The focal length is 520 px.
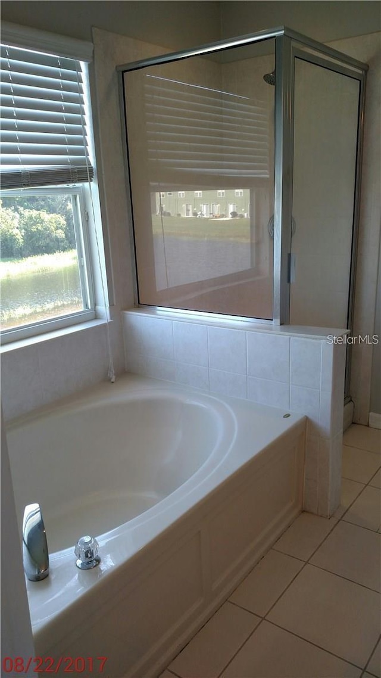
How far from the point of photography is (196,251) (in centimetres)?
303

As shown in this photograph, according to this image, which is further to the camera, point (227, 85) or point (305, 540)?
point (227, 85)

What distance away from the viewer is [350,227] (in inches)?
116

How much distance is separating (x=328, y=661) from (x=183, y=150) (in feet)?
8.01

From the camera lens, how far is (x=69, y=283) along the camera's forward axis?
268 centimetres

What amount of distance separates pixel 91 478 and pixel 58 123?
1.66 metres

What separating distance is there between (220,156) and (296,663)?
251 cm

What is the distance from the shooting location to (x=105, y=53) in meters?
2.53

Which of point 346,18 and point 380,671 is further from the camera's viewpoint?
point 346,18

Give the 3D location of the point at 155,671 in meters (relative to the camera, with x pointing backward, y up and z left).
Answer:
(-1.66, -1.06, 0.11)

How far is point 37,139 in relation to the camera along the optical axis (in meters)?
2.33

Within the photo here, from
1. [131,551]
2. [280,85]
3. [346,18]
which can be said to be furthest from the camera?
[346,18]

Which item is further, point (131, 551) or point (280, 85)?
point (280, 85)

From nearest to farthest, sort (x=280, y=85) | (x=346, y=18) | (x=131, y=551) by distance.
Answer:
(x=131, y=551), (x=280, y=85), (x=346, y=18)

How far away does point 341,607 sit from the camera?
74.5 inches

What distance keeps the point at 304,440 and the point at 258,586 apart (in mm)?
662

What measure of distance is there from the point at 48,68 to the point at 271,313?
148cm

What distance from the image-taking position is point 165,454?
2541 mm

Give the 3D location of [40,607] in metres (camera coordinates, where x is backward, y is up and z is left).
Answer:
(-1.33, -0.68, 0.38)

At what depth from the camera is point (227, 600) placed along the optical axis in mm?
1956

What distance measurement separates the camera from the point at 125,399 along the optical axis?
262 cm

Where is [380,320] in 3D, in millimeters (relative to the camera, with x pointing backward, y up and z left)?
(-3025, 105, -1101)

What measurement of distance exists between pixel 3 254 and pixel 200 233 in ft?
3.80
